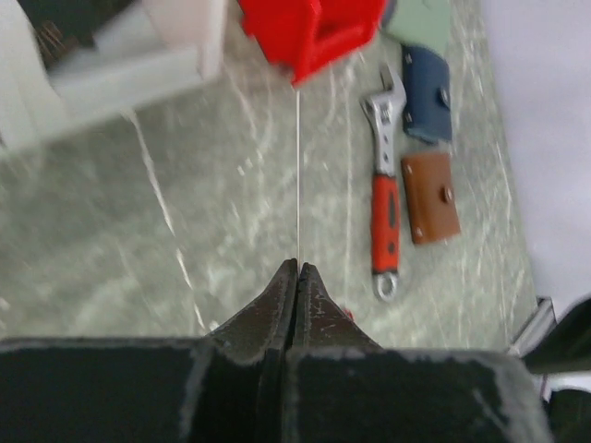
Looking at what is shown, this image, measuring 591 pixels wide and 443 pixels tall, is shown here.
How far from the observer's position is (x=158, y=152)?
0.923 ft

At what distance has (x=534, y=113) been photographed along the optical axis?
2.171 feet

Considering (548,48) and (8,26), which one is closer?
(8,26)

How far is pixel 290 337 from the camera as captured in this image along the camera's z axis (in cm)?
8.2

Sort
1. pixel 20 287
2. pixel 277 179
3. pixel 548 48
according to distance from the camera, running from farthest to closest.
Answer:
pixel 548 48, pixel 277 179, pixel 20 287

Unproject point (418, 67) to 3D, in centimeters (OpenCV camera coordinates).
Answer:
(14.6, -18.2, 46.3)

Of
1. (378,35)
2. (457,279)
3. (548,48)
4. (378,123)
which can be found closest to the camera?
(378,123)

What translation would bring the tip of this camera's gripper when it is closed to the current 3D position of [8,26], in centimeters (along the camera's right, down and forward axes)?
(-11.9, -9.8, 1.8)

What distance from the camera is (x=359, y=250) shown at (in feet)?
1.323

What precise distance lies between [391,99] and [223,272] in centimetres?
26.5

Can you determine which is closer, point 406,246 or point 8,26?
point 8,26

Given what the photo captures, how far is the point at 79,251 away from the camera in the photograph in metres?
0.247

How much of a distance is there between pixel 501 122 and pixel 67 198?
64.7 cm

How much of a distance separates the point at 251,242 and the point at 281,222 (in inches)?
1.34

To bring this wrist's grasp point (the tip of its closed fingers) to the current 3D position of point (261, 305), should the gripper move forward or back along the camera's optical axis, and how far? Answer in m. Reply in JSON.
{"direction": "back", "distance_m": 0.049}

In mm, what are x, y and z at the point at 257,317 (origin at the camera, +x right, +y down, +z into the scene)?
(-9, 22, 93)

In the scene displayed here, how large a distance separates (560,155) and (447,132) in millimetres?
312

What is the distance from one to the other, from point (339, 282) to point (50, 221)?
24.1 centimetres

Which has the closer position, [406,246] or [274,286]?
[274,286]

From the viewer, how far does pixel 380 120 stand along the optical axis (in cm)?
42.7

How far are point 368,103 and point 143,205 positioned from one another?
25.5cm

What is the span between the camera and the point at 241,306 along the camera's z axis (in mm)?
313

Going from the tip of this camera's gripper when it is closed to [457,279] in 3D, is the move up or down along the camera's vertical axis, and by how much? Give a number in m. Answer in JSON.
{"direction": "down", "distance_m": 0.059}

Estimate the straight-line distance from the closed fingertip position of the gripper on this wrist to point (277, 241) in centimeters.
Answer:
19.1

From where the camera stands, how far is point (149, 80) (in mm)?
242

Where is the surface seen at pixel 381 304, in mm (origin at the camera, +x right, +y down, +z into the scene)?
(92, 88, 418)

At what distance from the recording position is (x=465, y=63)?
580 millimetres
